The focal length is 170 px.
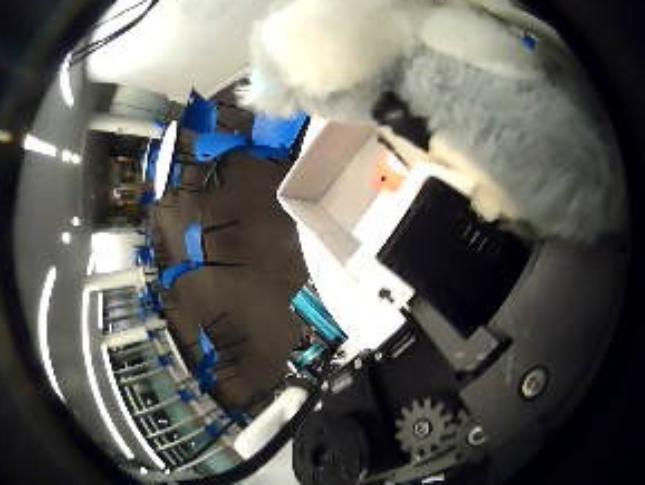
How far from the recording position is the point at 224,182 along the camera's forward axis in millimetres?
2063

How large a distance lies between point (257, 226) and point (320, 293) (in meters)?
1.535

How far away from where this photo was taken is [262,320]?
1.889 meters

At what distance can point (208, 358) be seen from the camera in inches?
61.11

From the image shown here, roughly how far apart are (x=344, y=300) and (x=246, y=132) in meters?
2.302

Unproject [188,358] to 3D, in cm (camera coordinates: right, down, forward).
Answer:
(-362.2, 327.0, 323.7)

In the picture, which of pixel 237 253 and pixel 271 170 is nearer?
pixel 271 170

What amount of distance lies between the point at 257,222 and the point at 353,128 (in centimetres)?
168.6

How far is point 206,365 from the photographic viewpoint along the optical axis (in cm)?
148.8

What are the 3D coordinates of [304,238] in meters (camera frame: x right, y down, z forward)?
(-0.051, -0.012, 0.483)

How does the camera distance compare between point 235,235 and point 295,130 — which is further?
point 235,235

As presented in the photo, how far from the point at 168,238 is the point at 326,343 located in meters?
4.876

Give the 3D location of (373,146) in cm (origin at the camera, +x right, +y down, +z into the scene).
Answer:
(12.3, -22.6, 35.5)

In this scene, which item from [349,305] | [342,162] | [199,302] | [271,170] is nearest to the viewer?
[342,162]

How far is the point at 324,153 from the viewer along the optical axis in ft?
0.999

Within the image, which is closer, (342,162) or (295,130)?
(342,162)

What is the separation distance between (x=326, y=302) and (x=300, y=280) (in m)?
1.172

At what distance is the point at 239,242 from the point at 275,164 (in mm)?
1028

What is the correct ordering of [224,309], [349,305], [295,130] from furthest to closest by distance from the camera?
[224,309]
[295,130]
[349,305]

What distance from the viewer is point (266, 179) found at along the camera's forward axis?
1.704 metres

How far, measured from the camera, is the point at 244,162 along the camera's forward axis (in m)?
1.858

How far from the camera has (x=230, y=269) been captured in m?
2.074

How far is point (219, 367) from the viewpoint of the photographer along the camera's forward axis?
2.349m
